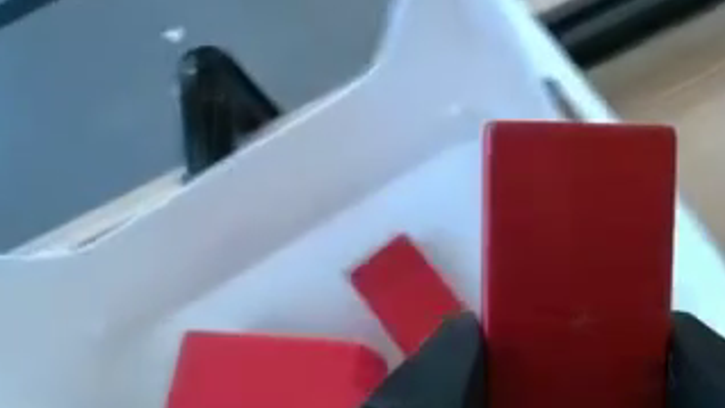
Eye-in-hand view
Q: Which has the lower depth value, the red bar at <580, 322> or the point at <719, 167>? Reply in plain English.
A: Checking the red bar at <580, 322> against the point at <719, 167>, the one with less depth is the red bar at <580, 322>.
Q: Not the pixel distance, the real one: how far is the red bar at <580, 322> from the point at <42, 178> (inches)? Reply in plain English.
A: The vector from the red bar at <580, 322> to the point at <42, 178> has a length of 63.0 inches.
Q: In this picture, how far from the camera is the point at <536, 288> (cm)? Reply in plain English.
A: The camera is separated from the point at <536, 288> by 9.0 centimetres.
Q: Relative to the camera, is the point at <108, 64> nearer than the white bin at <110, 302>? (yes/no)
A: no
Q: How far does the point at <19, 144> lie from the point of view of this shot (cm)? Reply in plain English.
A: Along the camera's viewing axis, the point at <19, 144> is 161.7 centimetres out.
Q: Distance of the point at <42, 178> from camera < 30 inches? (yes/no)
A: no
